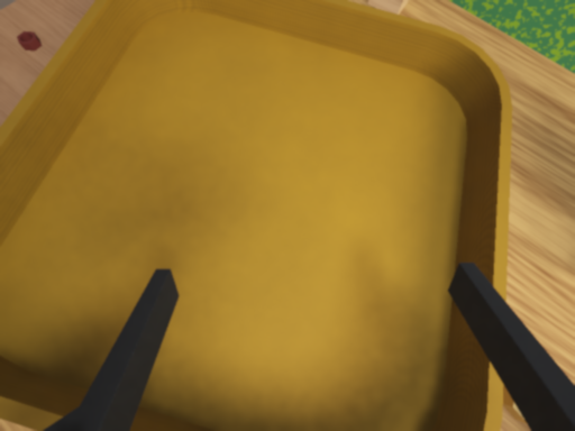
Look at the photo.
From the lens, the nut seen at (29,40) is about 23.2 centimetres away.
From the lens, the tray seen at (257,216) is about 20.2 centimetres away.
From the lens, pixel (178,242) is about 19.2 centimetres away.
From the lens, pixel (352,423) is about 16.6 centimetres away.
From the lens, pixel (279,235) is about 19.9 centimetres away.
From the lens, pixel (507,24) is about 46.9 centimetres away.
